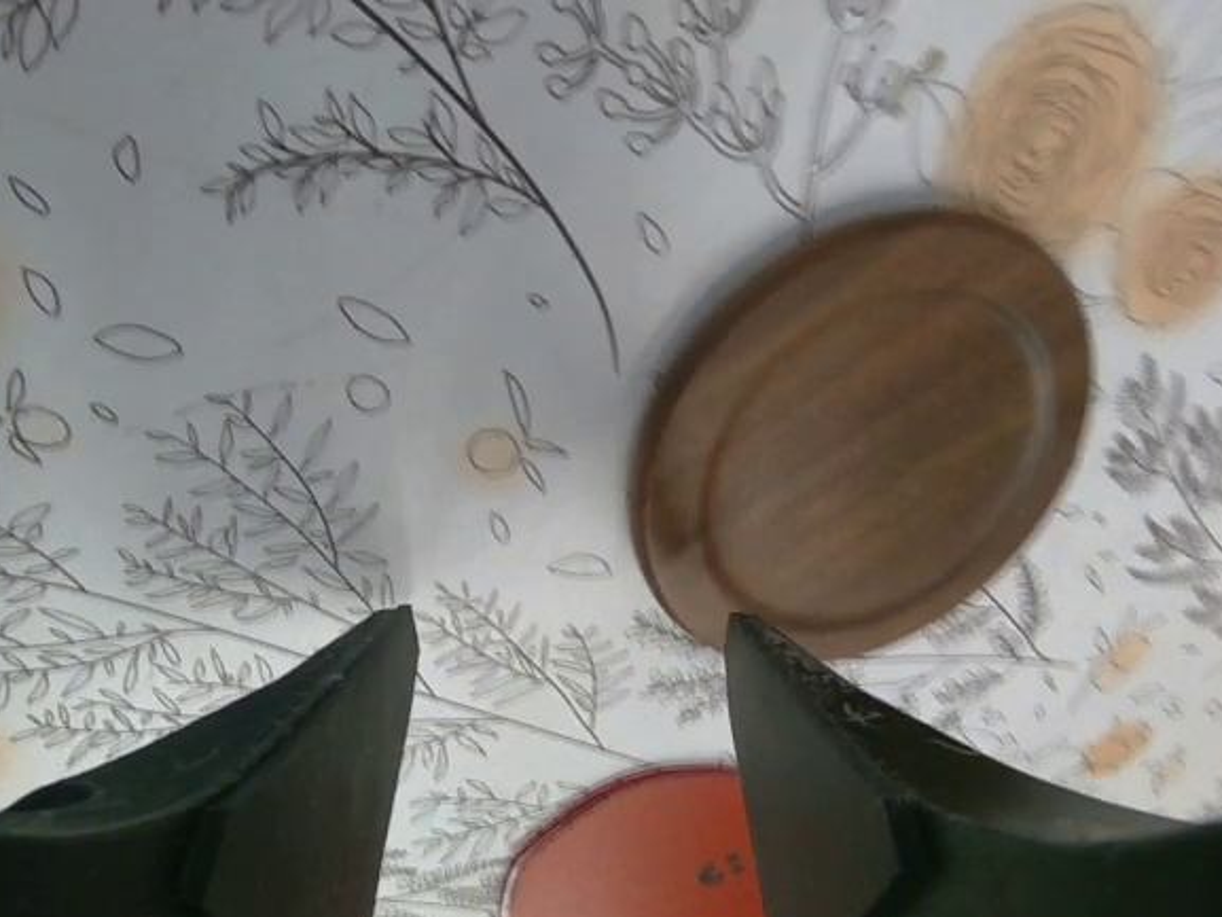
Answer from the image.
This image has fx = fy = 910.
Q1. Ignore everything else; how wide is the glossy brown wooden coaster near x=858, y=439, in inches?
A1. 3 in

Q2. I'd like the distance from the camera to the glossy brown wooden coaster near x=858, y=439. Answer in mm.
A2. 160 mm

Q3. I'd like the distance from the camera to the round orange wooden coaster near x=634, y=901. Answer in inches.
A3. 9 in

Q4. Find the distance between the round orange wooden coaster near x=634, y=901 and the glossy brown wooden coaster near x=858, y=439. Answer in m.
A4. 0.13 m

